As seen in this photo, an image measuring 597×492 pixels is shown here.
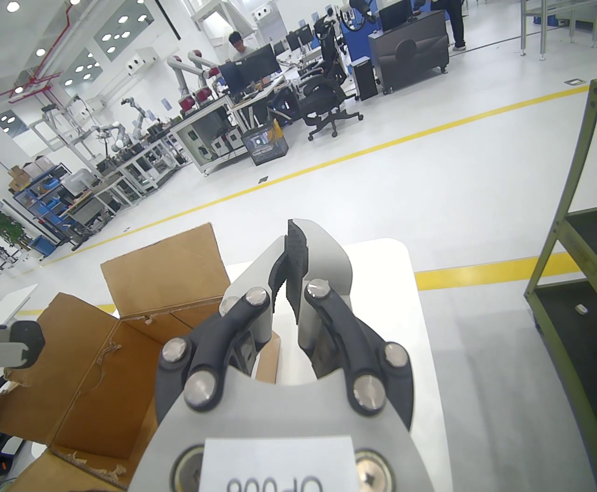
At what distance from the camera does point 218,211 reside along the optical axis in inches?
101.69

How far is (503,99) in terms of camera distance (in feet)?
5.541

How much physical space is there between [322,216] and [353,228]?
0.965ft

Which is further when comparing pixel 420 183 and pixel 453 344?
pixel 420 183

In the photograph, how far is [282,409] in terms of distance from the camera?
55 mm

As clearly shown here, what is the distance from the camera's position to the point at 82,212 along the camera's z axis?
4.566 meters

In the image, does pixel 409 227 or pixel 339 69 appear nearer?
pixel 409 227

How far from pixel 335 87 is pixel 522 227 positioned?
2.268 meters

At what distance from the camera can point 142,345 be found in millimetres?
474

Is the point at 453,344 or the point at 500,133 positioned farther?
the point at 500,133

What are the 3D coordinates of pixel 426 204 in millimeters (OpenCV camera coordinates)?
(851, -213, 1311)

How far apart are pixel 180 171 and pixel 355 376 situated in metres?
5.672

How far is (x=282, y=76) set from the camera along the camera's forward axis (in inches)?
123.81

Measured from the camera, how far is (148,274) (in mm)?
401

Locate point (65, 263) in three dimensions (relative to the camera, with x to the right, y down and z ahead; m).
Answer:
(-4.083, 0.443, 3.993)

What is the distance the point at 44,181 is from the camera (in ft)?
15.437

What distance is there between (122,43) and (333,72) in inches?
217.18

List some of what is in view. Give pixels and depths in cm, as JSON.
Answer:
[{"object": "pale floor", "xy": [466, 154], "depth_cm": 144.0}]
